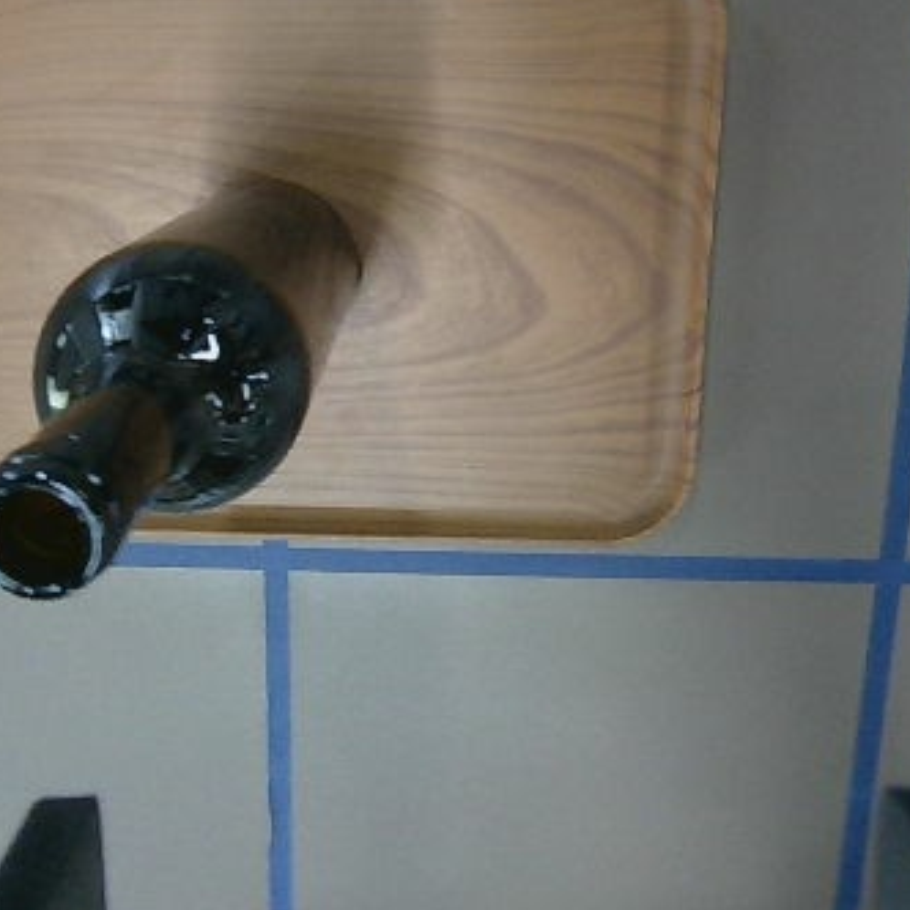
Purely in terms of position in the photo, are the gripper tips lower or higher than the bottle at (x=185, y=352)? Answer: lower
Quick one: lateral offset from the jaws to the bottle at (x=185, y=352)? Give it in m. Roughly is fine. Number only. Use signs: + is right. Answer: -0.06
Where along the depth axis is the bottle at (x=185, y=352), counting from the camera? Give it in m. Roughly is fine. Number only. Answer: 0.31
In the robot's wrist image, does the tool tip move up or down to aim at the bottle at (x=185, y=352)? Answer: up
